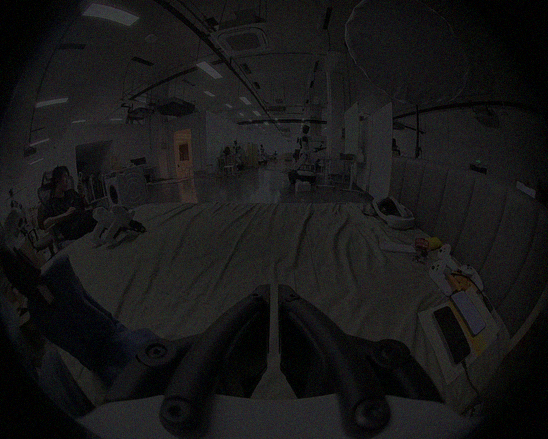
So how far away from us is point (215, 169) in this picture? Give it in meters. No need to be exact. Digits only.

6.5

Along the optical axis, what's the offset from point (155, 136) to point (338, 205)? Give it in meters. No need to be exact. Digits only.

-4.2

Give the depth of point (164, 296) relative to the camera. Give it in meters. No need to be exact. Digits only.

0.3

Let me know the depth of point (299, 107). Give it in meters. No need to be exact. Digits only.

6.1

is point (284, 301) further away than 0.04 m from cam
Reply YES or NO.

YES

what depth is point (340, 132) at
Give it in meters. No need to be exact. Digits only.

4.8

